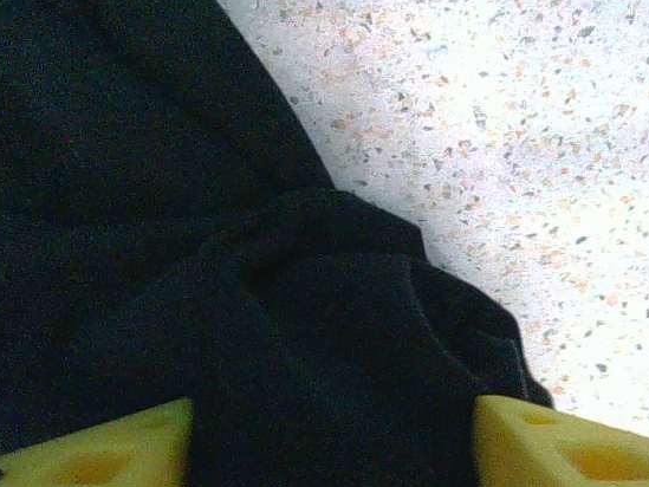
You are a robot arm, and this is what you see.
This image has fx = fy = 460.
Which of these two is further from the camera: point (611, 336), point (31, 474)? point (611, 336)
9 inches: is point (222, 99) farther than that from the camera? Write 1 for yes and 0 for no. 0
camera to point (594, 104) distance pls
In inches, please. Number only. 5.1
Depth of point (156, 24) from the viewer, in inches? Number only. 4.7
